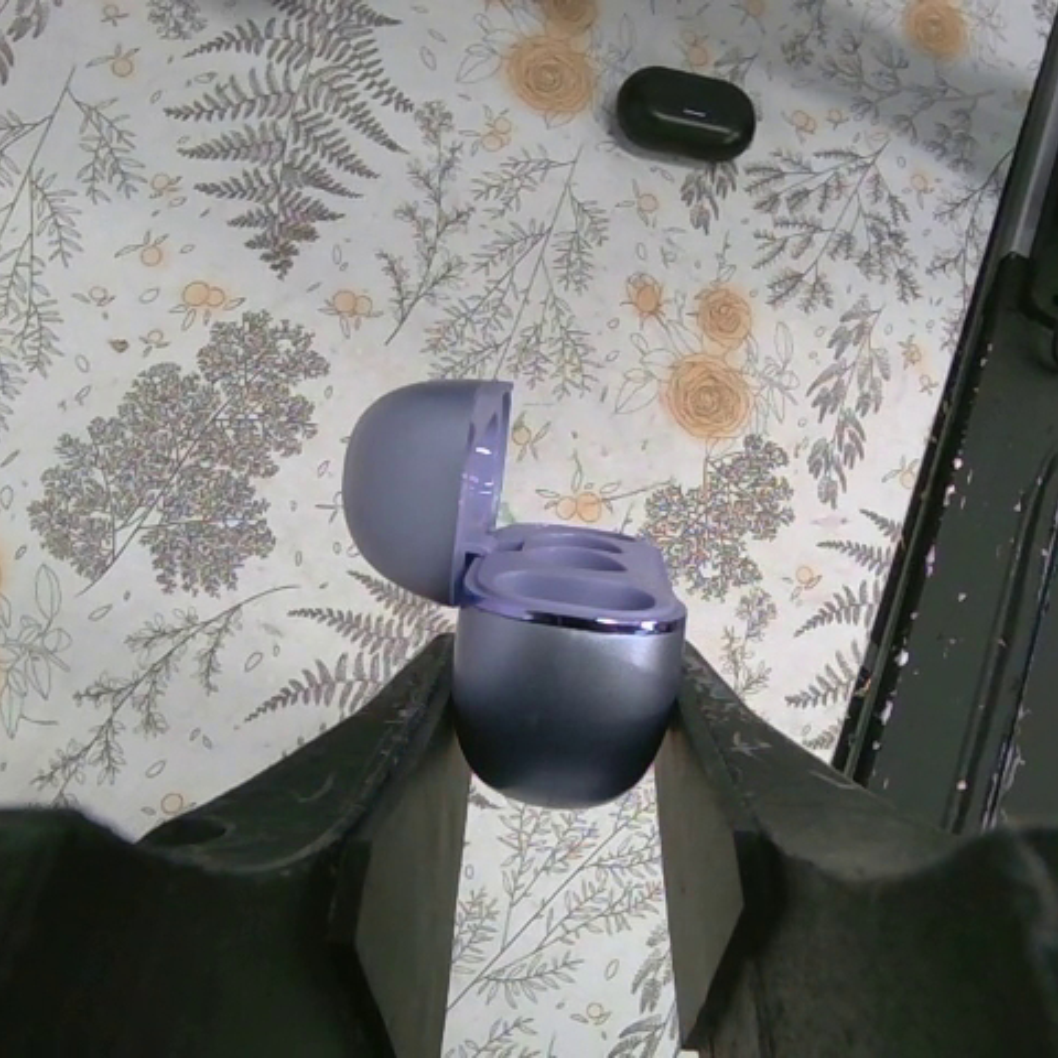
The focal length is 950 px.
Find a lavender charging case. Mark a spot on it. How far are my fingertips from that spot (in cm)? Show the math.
Where the fingertips would meet: pixel (561, 658), depth ≈ 14.9 cm
Lavender charging case: pixel (574, 616), depth ≈ 10.5 cm
Forward = object depth − fingertip depth = 10.5 − 14.9 = -4.4 cm
Right of the fingertips ≈ 0.2 cm
Down from the fingertips ≈ -1.0 cm
Distance = √(forward² + right² + down²) = √((-4.4)² + 0.2² + (-1.0)²) = 4.5 cm
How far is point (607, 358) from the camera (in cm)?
42.4
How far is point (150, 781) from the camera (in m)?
0.349
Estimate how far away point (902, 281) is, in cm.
46.8
